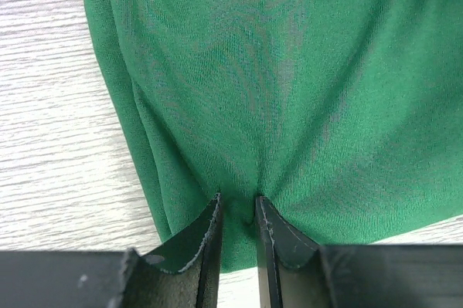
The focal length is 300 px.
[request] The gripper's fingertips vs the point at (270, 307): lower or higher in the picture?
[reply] Higher.
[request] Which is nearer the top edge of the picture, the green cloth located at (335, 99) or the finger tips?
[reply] The green cloth located at (335, 99).
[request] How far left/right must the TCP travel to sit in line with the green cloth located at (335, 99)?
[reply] Right by 0.046 metres.
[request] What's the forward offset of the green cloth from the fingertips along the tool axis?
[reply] 0.037 metres.
